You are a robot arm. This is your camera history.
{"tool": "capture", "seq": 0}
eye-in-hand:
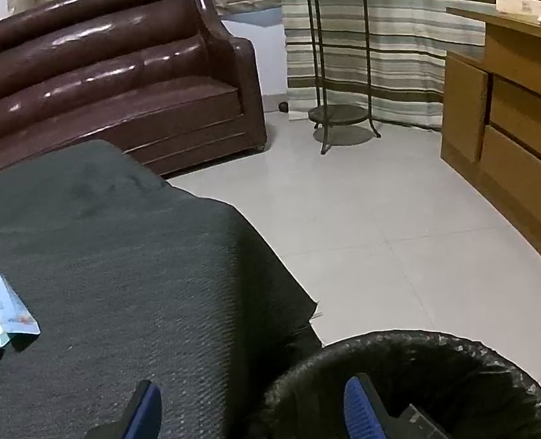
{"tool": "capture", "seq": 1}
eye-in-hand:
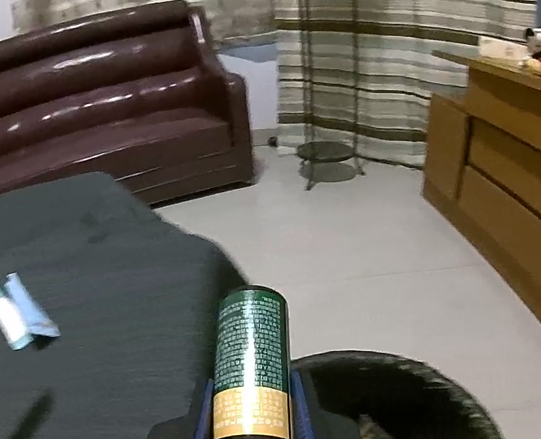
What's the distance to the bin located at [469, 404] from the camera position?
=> 26.9cm
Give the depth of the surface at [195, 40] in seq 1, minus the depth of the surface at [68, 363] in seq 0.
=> 176.4cm
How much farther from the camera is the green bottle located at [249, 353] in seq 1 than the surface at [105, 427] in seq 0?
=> 2.5cm
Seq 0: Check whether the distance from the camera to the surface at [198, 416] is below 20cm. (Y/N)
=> Y
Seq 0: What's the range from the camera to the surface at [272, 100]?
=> 222.3cm
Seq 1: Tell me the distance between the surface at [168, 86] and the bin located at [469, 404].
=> 194.8cm
